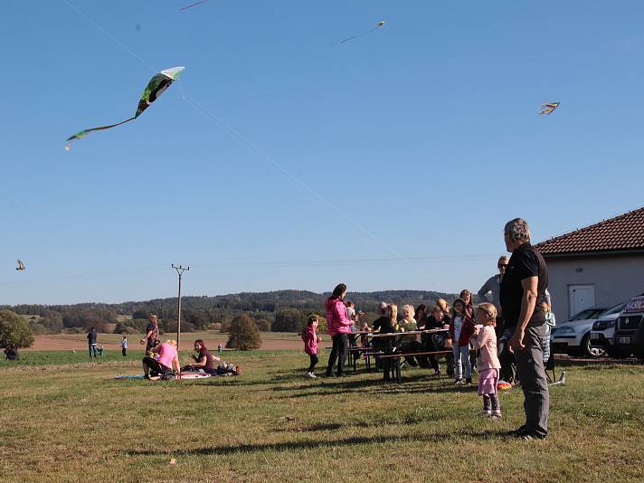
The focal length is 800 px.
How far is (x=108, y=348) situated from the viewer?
67.1m

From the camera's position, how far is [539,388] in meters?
6.79

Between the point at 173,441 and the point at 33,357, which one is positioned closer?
the point at 173,441

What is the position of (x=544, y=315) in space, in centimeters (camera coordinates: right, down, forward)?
(194, 64, 701)

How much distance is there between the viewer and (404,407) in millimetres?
9489

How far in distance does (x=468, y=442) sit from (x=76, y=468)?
3.42 meters

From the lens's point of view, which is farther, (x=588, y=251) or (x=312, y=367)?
(x=588, y=251)

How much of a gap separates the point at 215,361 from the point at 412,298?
1672 centimetres

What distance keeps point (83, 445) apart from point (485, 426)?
4067mm

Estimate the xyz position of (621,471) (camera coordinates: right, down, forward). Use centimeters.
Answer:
(214, 165, 573)

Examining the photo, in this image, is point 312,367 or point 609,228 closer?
point 312,367

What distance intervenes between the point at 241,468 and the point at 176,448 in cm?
151

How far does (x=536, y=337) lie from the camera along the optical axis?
6857 millimetres

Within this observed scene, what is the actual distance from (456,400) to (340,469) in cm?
407

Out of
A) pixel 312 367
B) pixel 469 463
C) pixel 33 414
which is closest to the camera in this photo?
pixel 469 463

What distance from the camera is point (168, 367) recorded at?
17027 mm

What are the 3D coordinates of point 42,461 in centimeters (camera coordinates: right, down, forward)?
(-261, 206, 750)

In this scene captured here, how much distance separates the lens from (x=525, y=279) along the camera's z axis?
6.76 meters

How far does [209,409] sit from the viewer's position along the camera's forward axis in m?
10.8

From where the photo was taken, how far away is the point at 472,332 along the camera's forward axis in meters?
11.9

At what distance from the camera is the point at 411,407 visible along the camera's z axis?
371 inches

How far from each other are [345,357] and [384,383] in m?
2.16

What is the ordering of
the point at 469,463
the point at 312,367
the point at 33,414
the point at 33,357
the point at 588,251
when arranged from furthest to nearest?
the point at 33,357 → the point at 588,251 → the point at 312,367 → the point at 33,414 → the point at 469,463
